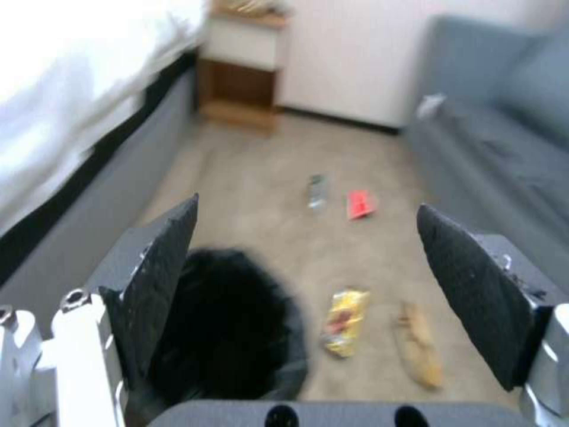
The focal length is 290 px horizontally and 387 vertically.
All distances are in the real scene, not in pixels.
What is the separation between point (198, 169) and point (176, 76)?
0.344 metres

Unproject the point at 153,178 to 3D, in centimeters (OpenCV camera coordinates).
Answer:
(-48.4, -9.0, 107.4)

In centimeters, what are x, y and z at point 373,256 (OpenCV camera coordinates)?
(32.7, 12.5, 105.4)

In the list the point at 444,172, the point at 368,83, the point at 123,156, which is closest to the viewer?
the point at 123,156

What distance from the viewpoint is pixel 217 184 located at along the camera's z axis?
3.902ft

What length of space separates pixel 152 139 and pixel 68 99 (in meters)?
0.528

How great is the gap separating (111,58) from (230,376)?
23.01 inches

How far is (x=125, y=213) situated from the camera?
90.3cm

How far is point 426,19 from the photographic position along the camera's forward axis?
159.6 centimetres

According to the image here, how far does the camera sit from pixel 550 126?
1.230m

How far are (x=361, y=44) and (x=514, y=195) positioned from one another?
3.490ft

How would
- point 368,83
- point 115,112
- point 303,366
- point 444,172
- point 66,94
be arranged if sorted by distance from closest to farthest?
point 303,366, point 66,94, point 115,112, point 444,172, point 368,83

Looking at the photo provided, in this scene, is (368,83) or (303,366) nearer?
(303,366)

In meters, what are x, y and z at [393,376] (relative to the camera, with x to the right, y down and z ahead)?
(0.286, 0.322, 0.742)

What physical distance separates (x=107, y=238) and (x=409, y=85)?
67.45 inches

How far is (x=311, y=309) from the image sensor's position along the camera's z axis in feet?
2.769

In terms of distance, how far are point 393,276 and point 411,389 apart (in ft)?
1.071

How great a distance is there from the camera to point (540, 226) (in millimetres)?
802

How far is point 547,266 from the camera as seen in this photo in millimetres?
770

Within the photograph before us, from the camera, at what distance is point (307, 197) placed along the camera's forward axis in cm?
124.3

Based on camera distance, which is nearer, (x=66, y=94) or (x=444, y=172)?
(x=66, y=94)

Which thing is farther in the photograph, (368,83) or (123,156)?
(368,83)

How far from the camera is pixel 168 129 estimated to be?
1.192 metres
